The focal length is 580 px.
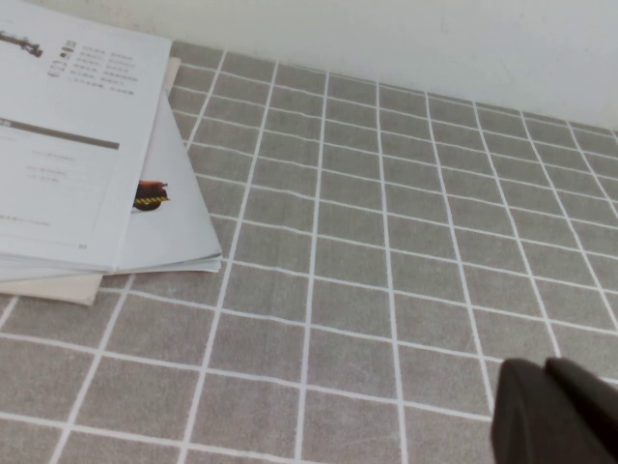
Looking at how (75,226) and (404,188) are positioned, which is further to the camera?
(404,188)

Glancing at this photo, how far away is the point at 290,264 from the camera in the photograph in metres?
0.355

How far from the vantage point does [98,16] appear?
552 mm

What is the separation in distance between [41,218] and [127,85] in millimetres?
168

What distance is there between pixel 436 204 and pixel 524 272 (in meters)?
0.081

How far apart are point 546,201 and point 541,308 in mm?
135

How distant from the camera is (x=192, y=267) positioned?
1.073 ft

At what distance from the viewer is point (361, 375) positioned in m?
0.302

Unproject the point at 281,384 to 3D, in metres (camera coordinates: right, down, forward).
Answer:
(-0.013, 0.068, 0.288)

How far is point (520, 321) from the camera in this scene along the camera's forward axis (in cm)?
35.9

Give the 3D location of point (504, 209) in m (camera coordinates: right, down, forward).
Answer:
(0.152, -0.027, 0.453)

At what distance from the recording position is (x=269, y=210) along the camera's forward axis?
393mm

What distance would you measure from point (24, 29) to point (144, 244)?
256 millimetres

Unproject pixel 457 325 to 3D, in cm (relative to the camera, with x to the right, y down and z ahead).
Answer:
(8.8, 4.7, 34.5)

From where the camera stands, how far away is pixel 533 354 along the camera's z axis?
340mm

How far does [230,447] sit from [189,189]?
0.580 feet

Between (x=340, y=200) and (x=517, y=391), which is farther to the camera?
(x=340, y=200)

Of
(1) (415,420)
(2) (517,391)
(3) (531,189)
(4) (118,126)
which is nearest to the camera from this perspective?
(2) (517,391)

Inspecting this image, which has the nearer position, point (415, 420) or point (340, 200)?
point (415, 420)

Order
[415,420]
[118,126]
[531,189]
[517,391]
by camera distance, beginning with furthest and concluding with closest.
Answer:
[531,189], [118,126], [415,420], [517,391]

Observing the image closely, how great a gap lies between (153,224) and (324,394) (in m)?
0.142

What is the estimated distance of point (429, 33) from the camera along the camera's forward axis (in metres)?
0.557

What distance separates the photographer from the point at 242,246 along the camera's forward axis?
35.8 centimetres
